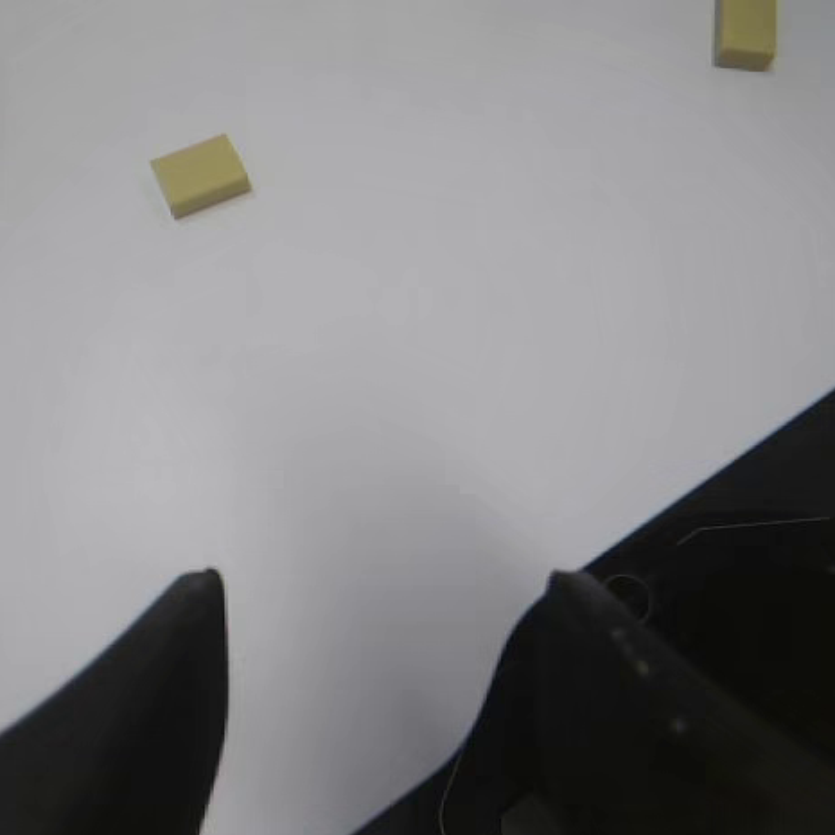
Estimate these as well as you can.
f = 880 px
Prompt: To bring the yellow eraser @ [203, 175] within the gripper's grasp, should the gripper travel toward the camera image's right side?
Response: no

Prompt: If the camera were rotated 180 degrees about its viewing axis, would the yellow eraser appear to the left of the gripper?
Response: no

